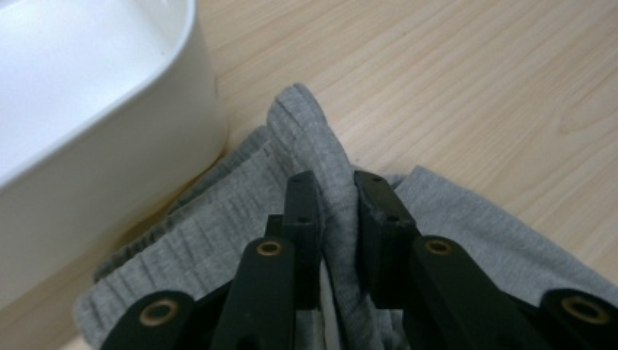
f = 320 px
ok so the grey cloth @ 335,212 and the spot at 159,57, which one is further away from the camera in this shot The spot at 159,57.
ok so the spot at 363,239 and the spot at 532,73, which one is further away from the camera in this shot The spot at 532,73.
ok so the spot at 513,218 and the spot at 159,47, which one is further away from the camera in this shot The spot at 159,47.
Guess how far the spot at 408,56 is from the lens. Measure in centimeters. 21.8 centimetres.
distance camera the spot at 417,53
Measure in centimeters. 21.9 centimetres.
